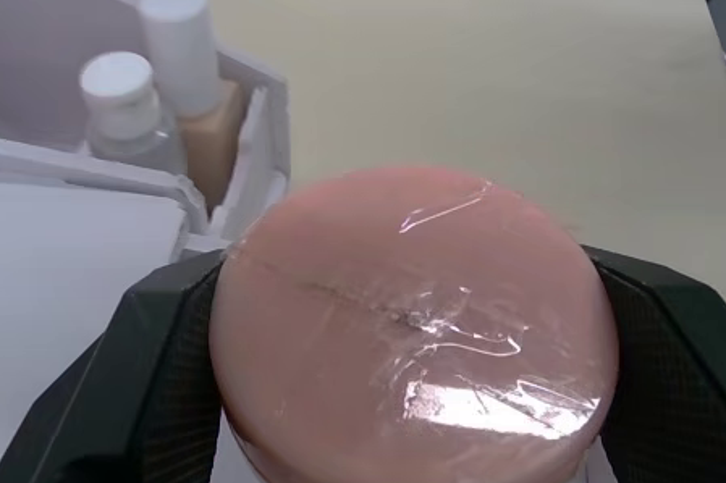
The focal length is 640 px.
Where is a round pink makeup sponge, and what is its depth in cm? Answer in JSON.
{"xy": [413, 331], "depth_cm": 8.1}
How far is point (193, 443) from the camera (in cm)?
7.7
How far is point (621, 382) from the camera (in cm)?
8.3
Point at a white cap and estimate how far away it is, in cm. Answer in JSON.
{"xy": [175, 8], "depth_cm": 22.2}
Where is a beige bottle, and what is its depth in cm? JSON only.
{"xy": [207, 105], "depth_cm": 25.2}
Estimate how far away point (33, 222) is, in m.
0.16
